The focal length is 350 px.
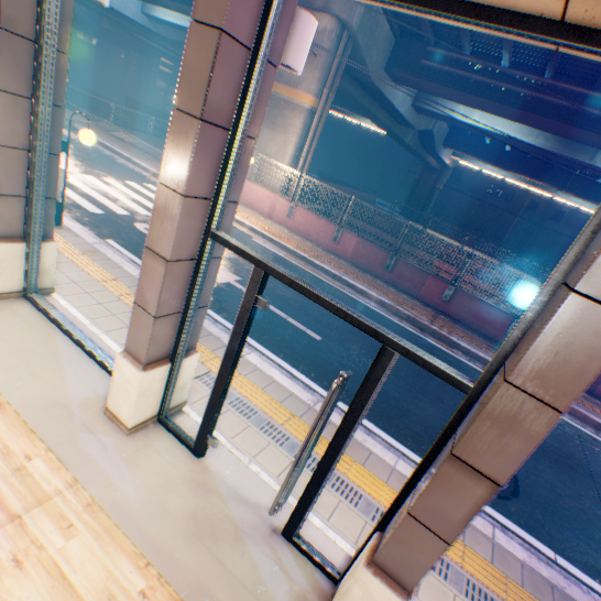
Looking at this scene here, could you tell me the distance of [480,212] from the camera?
1928 inches

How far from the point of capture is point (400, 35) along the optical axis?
54.4 ft

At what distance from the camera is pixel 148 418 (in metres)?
3.87

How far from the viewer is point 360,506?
390cm

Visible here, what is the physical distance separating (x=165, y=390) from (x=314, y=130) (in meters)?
15.5

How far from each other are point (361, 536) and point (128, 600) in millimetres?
2166

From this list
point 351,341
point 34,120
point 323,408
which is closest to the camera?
point 323,408

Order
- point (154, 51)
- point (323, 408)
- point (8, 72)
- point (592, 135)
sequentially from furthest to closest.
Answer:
point (154, 51)
point (592, 135)
point (8, 72)
point (323, 408)

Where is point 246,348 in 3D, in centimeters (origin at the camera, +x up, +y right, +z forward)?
(-86, -95, 630)

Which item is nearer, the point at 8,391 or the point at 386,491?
the point at 8,391

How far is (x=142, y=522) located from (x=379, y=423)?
3.80 metres

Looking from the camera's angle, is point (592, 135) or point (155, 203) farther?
point (592, 135)

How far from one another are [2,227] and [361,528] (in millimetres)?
5535

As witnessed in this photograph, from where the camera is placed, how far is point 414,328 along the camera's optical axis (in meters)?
10.4

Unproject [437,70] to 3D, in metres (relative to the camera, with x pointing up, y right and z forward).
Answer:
(10.25, 6.17, 15.78)

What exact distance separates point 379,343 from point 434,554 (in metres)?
6.45

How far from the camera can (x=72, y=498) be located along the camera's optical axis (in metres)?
3.02

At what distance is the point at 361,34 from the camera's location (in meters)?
14.6

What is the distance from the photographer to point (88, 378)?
4.22m

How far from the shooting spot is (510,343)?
2.08 meters

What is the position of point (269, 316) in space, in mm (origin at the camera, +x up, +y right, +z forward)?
(-363, -669, 7755)

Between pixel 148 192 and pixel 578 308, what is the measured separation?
13.8 metres
